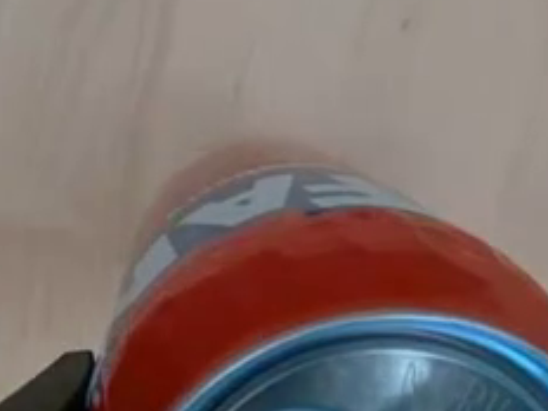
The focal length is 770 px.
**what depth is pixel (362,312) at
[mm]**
Depth: 75 millimeters.

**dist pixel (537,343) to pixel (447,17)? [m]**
They're about 0.141 meters apart.

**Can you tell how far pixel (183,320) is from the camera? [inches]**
3.2 inches, roughly.

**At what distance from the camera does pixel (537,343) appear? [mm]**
Somewhere near 77 millimeters.

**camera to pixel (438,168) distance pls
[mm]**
I'd say 206 millimeters.

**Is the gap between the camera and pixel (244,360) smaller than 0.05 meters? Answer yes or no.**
no

